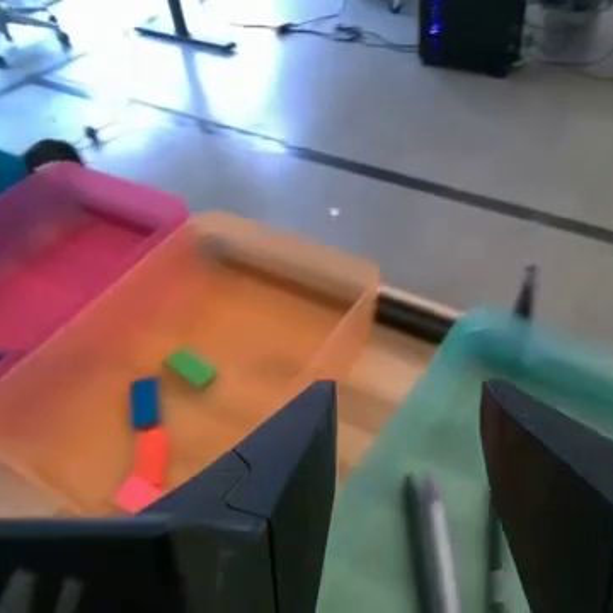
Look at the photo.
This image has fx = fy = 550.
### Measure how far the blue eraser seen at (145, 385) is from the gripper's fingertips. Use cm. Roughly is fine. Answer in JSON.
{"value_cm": 38}

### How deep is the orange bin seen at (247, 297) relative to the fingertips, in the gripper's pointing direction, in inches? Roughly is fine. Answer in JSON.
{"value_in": 15}

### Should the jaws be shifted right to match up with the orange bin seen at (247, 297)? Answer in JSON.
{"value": false}

